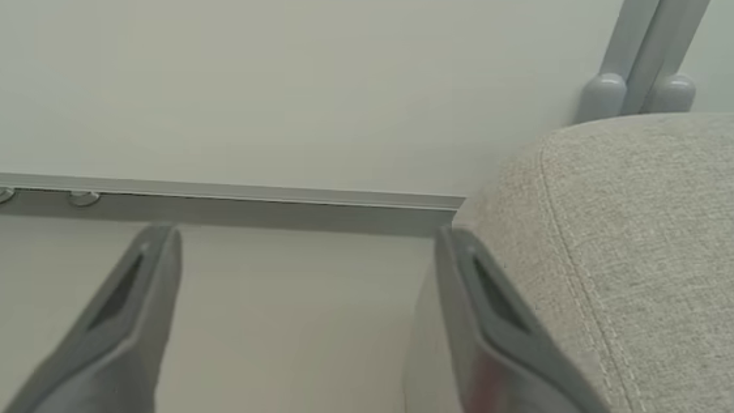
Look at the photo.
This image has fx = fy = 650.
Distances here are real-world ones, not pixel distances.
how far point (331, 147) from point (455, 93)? 13.8 centimeters
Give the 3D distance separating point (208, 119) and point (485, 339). 60.3 centimeters
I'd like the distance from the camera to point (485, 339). 8.6 centimeters
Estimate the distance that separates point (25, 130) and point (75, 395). 66.9 centimeters
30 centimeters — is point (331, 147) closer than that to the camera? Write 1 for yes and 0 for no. 0
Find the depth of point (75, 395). 7.2 centimeters
